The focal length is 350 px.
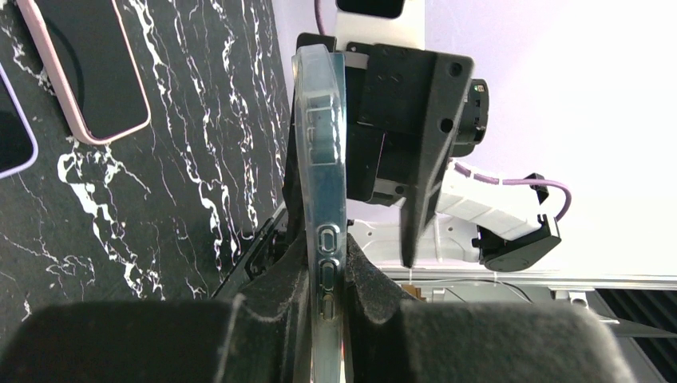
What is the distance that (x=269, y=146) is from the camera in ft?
2.043

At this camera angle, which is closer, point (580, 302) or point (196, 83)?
point (196, 83)

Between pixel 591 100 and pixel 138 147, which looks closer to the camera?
pixel 138 147

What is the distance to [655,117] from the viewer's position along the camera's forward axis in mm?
672

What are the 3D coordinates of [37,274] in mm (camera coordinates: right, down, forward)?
(-191, 52, 221)

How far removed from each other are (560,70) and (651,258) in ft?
1.672

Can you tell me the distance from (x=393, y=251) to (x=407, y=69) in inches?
14.17

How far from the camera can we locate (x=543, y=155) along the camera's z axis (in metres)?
0.733

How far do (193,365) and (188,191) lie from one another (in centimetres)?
38.3

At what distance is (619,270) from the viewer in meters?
0.815

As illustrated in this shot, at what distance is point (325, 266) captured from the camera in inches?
3.70

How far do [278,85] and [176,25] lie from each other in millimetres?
316

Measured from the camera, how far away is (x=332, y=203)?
0.286 ft

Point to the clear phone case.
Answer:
[319, 159]

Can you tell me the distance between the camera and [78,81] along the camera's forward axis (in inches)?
9.50

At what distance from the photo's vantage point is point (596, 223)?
2.548 feet

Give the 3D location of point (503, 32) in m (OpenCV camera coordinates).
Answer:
(0.325, -0.309, 0.649)

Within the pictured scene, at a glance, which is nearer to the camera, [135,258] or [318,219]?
[318,219]
